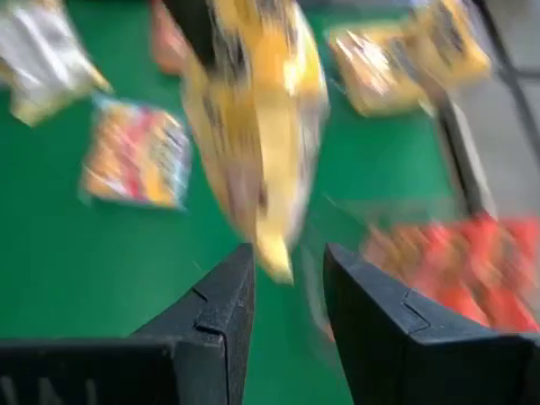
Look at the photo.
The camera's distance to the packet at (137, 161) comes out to 44 centimeters.
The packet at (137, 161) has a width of 12 centimeters.
